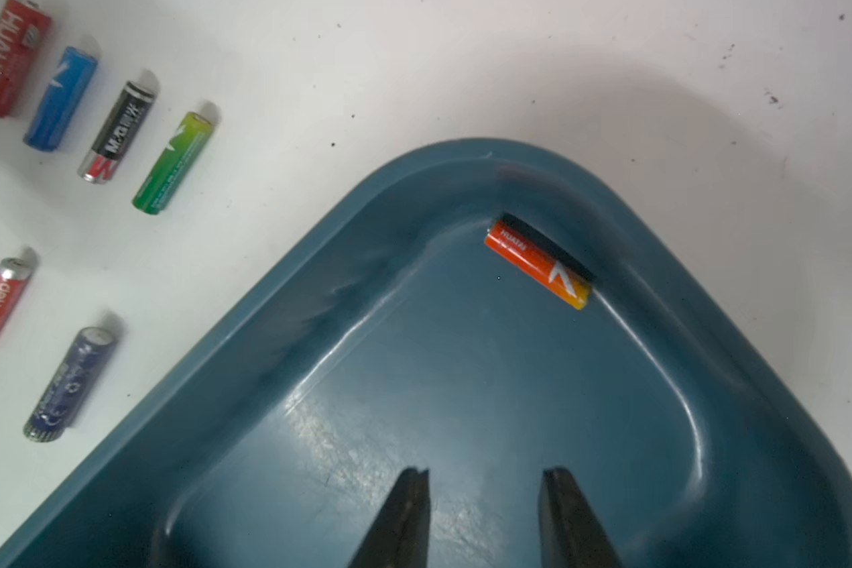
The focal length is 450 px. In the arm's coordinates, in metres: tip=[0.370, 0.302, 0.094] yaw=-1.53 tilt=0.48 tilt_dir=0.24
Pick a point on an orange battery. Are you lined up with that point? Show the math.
Orange battery: pixel (533, 260)
Spot straight below the gripper: (497, 380)
Error right in the picture ≈ 0.014 m
Error up in the picture ≈ 0.044 m
Picture right, in the arm's axes = (cos(yaw), sin(yaw)) = (cos(-1.53), sin(-1.53)) = (0.041, -0.999)
Picture up, in the arm's axes = (-sin(yaw), cos(yaw)) = (0.999, 0.041)
Move = error right * picture right + error up * picture up = 0.014 * (0.041, -0.999) + 0.044 * (0.999, 0.041) = (0.045, -0.012) m
Goal = tip + move = (0.370, 0.302) + (0.045, -0.012) = (0.415, 0.290) m
Distance to move = sqrt(0.045^2 + (-0.012)^2) = 0.047 m
Lined up (within 0.02 m)? 0.047 >= 0.02, so no
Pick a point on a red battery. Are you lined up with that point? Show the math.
Red battery: pixel (23, 23)
Spot straight below the gripper: (497, 380)
Error right in the picture ≈ -0.200 m
Error up in the picture ≈ 0.135 m
Picture right, in the arm's axes = (cos(yaw), sin(yaw)) = (cos(-1.53), sin(-1.53)) = (0.041, -0.999)
Picture up, in the arm's axes = (-sin(yaw), cos(yaw)) = (0.999, 0.041)
Move = error right * picture right + error up * picture up = -0.200 * (0.041, -0.999) + 0.135 * (0.999, 0.041) = (0.127, 0.205) m
Goal = tip + move = (0.370, 0.302) + (0.127, 0.205) = (0.497, 0.507) m
Distance to move = sqrt(0.127^2 + 0.205^2) = 0.241 m
Lined up (within 0.02 m)? 0.241 >= 0.02, so no
